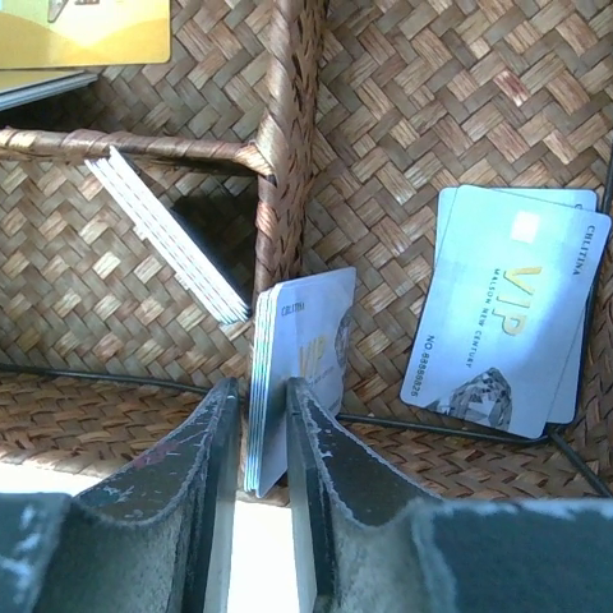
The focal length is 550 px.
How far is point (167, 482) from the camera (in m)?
0.079
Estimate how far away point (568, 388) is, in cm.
19.4
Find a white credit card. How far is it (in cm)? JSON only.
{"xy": [522, 243], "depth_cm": 19.5}
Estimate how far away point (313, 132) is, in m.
0.204
